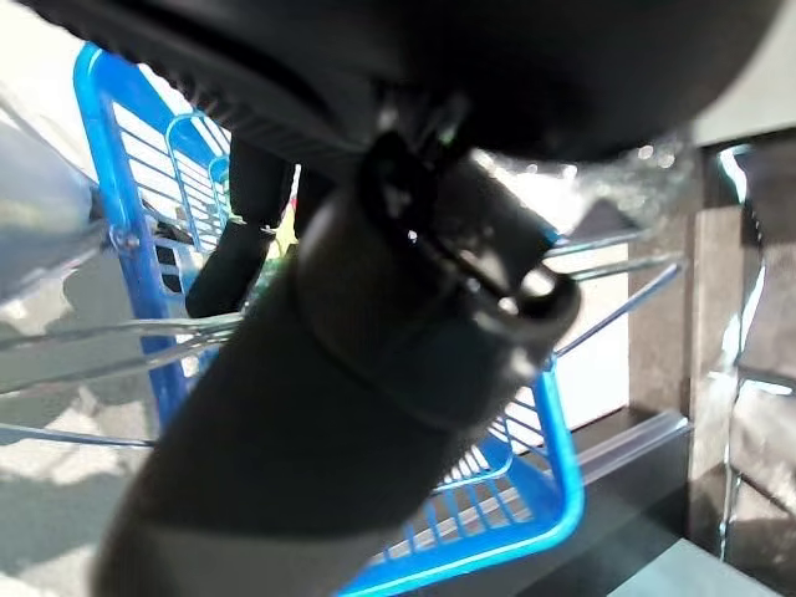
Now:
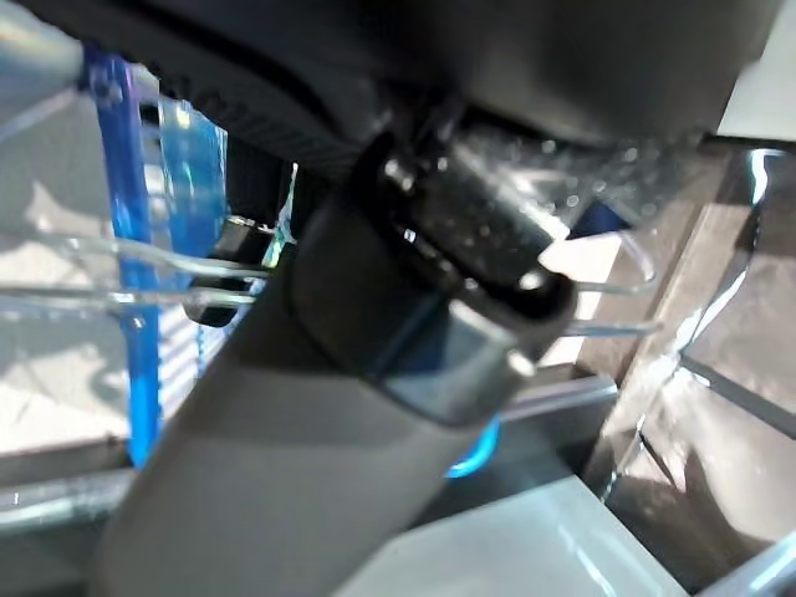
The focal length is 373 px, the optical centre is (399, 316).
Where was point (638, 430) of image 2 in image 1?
[728, 465]
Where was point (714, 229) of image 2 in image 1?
[715, 233]
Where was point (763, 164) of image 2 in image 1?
[736, 164]
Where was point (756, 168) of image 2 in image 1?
[730, 169]
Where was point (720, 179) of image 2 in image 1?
[702, 186]
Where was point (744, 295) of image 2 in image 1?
[772, 289]
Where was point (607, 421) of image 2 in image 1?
[690, 462]
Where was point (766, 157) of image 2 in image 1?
[736, 156]
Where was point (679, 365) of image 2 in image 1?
[740, 378]
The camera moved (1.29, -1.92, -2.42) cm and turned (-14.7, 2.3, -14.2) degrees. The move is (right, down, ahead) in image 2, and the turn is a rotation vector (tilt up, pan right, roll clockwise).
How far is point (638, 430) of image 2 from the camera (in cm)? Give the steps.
Same point in image 1: (728, 465)
Lens distortion: small
With the camera's turn undone = (728, 465) rotated by (14.7, -2.3, 14.2) degrees = (646, 424)
Parallax in x = 646 − 638 = 8 px, too small to triangulate
Depth ≈ 99.5 cm
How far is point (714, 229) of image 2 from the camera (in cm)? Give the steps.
Same point in image 1: (715, 233)
Lens distortion: small
With the camera's turn undone = (715, 233) rotated by (14.7, -2.3, 14.2) degrees = (732, 215)
Parallax in x = 732 − 714 = 18 px
Pixels from centre = 732 − 399 = 333 px
Depth = (focal length × move right − pixels from centre × move ahead) / parallax = (373 × 1.29 − 333 × (-2.42)) / 18 = (481.17 − (-805.86)) / 18 = 1287.03 / 18 = 71.5 cm
